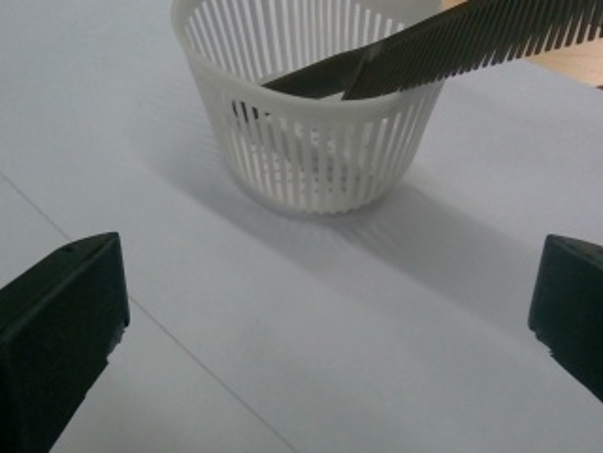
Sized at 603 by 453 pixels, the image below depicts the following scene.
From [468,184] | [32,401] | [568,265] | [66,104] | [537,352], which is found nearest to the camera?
[32,401]

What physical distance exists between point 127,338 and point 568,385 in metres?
0.217

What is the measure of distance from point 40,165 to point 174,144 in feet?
0.307

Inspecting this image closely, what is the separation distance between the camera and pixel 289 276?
226 mm

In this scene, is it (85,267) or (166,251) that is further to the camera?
(166,251)

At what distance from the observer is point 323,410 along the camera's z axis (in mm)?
192

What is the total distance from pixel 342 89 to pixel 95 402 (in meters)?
0.196

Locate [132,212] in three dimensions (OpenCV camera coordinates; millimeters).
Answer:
(-105, -9, 252)

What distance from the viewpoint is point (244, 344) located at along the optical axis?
208 mm

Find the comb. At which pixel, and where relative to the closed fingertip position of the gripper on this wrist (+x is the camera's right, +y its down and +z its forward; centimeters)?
(475, 42), offset (5.7, -7.2, 3.4)

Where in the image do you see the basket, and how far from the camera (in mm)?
(315,142), 187 mm

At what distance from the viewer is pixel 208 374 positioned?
20.2 centimetres

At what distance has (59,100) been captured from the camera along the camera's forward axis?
0.305 metres

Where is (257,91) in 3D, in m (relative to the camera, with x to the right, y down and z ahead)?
(-0.018, -0.054, 0.164)

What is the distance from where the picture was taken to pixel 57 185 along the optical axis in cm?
26.5

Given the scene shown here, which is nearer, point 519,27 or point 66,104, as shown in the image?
point 519,27

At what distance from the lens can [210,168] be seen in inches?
10.46

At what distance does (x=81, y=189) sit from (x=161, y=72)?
0.376 feet

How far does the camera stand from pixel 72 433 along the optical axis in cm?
19.1
